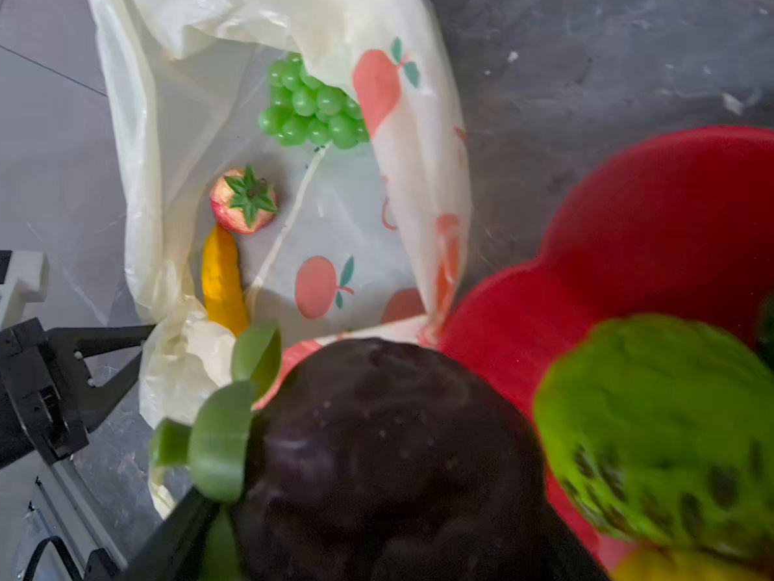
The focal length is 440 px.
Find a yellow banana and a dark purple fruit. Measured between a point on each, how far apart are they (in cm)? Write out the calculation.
Yellow banana: pixel (222, 281), depth ≈ 35.1 cm
Dark purple fruit: pixel (393, 456), depth ≈ 6.8 cm
Difference in the image plane ≈ 12.2 cm
Depth difference = 35.1 - 6.8 = 28.3 cm
Straight-line distance = √(difference in the image plane² + depth difference²) = √(12.2² + 28.3²) = 30.8 cm
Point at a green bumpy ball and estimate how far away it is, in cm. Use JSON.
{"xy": [669, 428], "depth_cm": 11.7}
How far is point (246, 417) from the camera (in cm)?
7.4
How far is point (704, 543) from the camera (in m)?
0.12
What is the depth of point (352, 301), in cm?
29.7
